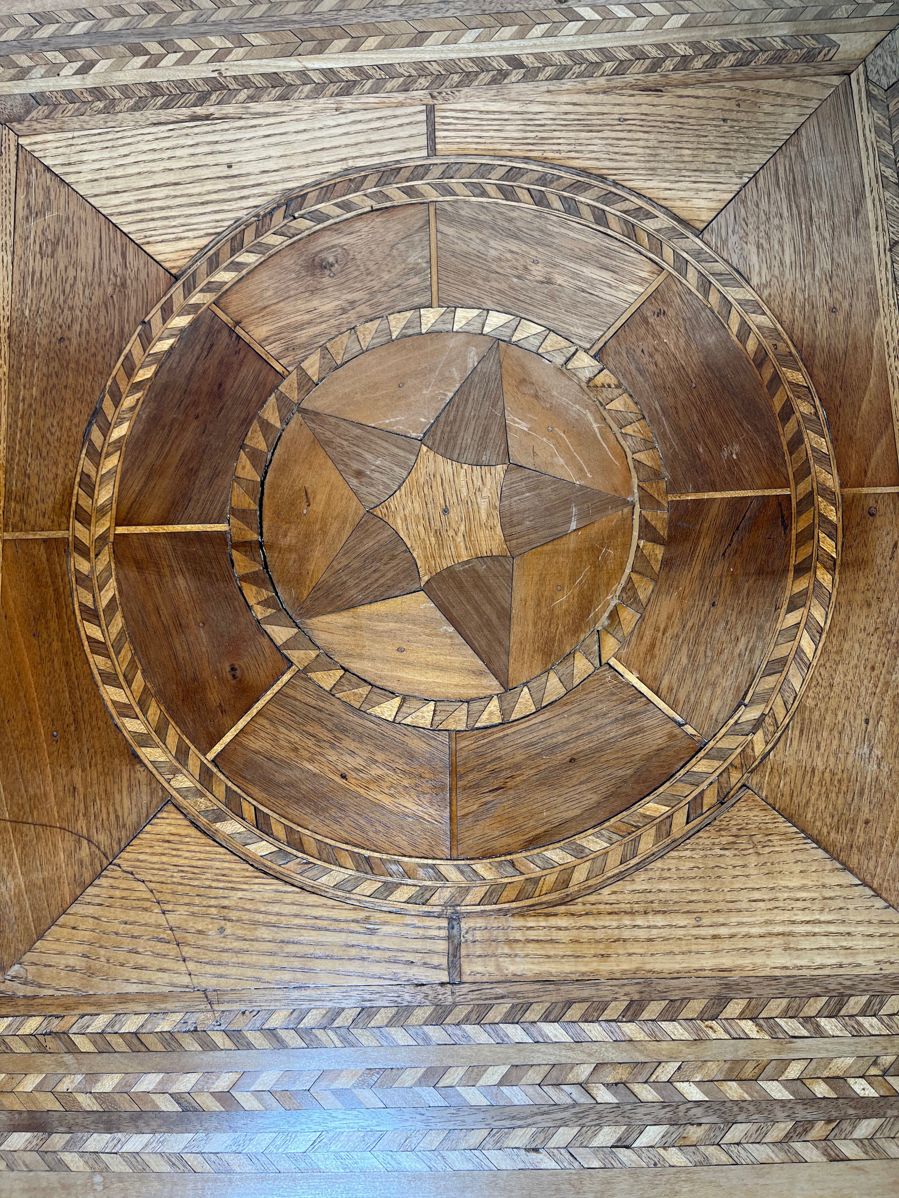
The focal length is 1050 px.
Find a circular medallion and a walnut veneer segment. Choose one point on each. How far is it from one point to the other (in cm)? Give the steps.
Circular medallion: at (453, 559), depth: about 48.1 cm
Walnut veneer segment: at (713, 604), depth: about 47.6 cm
Difference across the image: about 12.0 cm
Depth difference = 48.1 - 47.6 = 0.5 cm
Distance = sqrt(difference across the image^2 + depth difference^2) = sqrt(12.0^2 + 0.5^2) = 12.0 cm
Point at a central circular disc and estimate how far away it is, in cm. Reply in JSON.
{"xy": [448, 515], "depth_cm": 48.1}
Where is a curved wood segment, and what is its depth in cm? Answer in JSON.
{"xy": [344, 773], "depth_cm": 47.5}
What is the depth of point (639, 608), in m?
0.478
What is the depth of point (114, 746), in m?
0.481
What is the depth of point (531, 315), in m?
0.488
